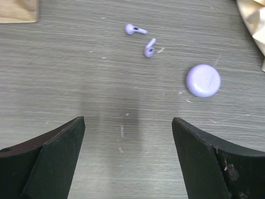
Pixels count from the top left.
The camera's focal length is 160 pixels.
To grasp the closed lilac case at (203, 80), the jaws have to slide right.
The gripper's remaining advance to be level with the closed lilac case at (203, 80) is 88 mm.
